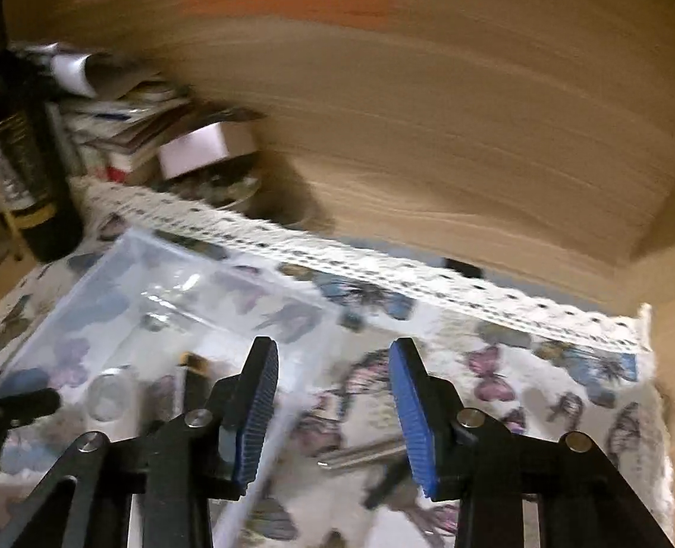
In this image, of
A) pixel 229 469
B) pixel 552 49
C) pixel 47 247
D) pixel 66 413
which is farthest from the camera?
pixel 47 247

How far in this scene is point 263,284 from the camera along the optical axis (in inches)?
11.97

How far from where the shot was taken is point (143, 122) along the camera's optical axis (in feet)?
0.947

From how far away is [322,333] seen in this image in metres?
0.282

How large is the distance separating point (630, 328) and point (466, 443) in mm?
321

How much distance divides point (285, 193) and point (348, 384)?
225 millimetres

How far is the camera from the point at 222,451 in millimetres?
71

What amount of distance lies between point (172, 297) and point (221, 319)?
0.049 m

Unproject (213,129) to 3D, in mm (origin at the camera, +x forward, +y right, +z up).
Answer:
(289, -108, 126)

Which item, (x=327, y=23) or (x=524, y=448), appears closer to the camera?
(x=524, y=448)

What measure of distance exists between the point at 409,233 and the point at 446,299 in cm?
10.1

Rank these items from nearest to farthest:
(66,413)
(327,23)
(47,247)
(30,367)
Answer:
(30,367) < (66,413) < (327,23) < (47,247)

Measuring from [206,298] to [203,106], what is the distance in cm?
17.7

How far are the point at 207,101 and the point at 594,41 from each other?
379 mm

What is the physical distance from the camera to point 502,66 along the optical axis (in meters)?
0.247

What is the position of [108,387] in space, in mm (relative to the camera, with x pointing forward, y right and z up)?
(187, -141, -72)

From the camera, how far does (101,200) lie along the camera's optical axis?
1.032ft

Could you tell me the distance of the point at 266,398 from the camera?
0.306ft

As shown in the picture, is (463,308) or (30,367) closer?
(30,367)

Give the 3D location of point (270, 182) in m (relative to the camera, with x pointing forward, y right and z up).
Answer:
(0.383, -0.072, 0.099)

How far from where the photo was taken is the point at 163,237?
0.319 m

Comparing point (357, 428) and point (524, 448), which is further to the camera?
point (357, 428)

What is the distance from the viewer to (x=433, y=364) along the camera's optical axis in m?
0.273
